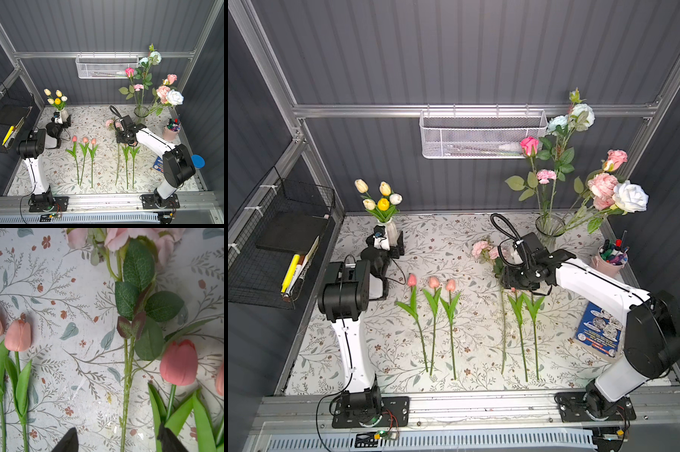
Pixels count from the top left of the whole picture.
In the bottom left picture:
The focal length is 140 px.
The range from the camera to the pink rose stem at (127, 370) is 172mm.
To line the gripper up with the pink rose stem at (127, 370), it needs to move 5mm to the right.
